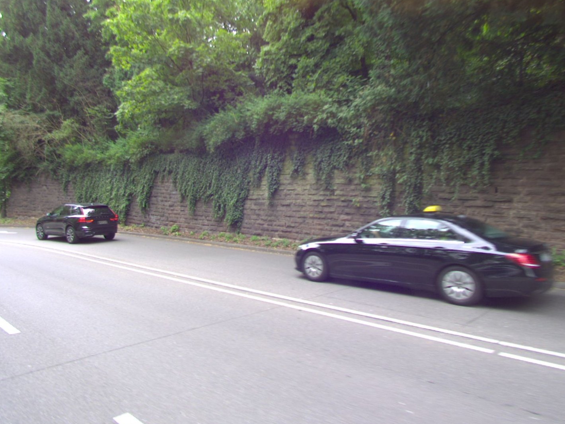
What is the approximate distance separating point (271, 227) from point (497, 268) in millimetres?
9145

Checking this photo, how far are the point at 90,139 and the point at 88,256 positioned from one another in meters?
13.6

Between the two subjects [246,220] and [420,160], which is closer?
[420,160]

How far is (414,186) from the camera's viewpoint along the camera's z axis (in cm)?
1063

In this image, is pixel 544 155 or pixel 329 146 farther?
pixel 329 146

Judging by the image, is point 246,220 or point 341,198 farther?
point 246,220

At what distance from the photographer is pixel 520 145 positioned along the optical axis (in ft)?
29.8

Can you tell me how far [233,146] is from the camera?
1587 cm

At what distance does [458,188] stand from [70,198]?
23.8 m

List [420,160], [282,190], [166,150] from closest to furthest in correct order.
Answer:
[420,160]
[282,190]
[166,150]

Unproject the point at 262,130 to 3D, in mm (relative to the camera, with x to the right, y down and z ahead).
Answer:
(-691, -2759, 13767)

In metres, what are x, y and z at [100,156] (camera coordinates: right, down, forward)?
(-10.71, -3.18, 23.06)

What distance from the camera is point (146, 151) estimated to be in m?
19.6

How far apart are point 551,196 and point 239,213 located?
10066 mm

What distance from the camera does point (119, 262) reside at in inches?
455

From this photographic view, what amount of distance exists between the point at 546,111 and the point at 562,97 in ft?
1.20

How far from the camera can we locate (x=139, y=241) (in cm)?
1737

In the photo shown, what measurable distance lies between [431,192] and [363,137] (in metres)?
2.67

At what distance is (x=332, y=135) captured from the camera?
12.6 metres

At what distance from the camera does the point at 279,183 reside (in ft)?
46.3

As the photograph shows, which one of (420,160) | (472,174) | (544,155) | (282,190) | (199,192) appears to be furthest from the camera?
(199,192)

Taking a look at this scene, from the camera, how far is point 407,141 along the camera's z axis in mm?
10926

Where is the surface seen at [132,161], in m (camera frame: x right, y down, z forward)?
(-7.90, -2.61, 20.66)
